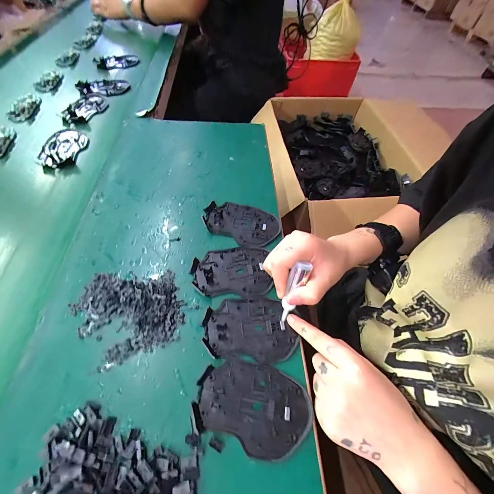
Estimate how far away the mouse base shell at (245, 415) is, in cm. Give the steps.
Edges: (192, 410), (312, 410)
Actual span ≈ 12.0 cm
Span in the image = 312 - 192 = 120 px
Focal length ≈ 240 px
Distance = focal length * actual span / span in the image = 240 * 12.0 / 120 = 24.0 cm
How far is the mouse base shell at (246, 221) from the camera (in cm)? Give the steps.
Edges: (202, 216), (280, 231)
Actual span ≈ 12.2 cm
Span in the image = sqrt((280 - 202)^2 + (231 - 216)^2) = 79 px
Distance = focal length * actual span / span in the image = 240 * 12.2 / 79 = 37.1 cm
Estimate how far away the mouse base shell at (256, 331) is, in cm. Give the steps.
Edges: (202, 338), (298, 338)
Actual span ≈ 11.2 cm
Span in the image = 298 - 202 = 96 px
Distance = focal length * actual span / span in the image = 240 * 11.2 / 96 = 28.0 cm
